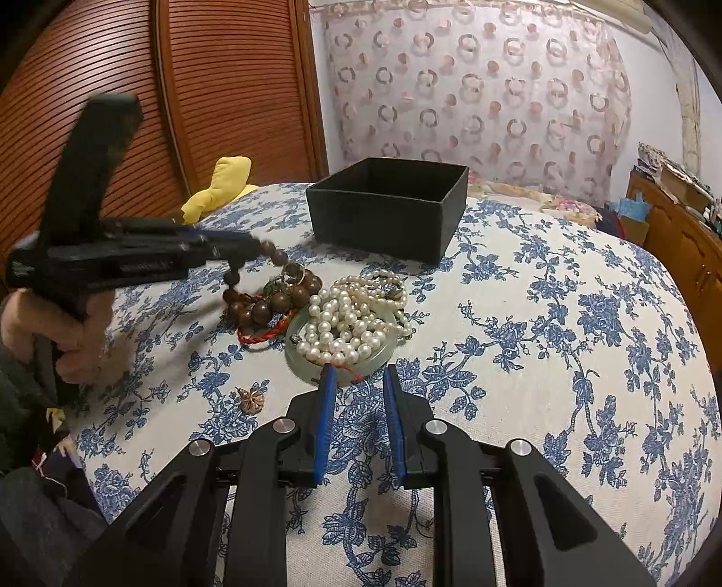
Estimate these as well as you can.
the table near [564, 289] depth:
18.9cm
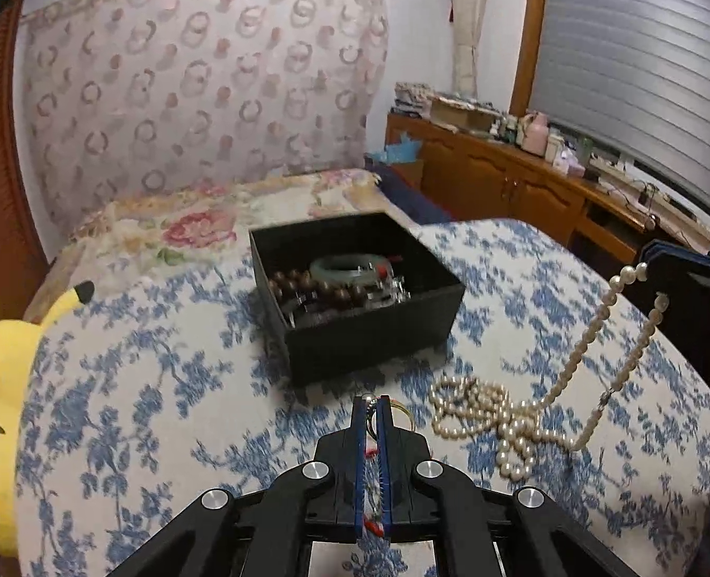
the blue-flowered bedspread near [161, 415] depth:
17.7cm
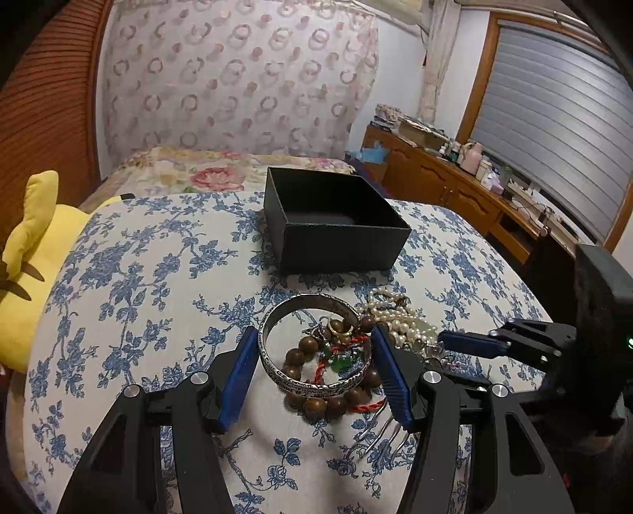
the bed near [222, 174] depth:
102.0cm
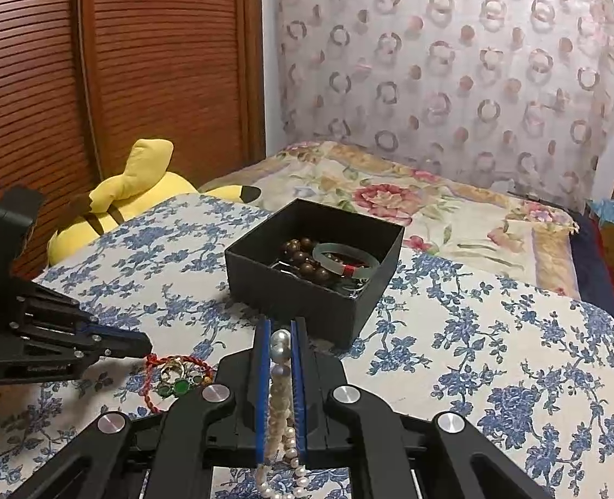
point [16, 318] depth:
15.5cm
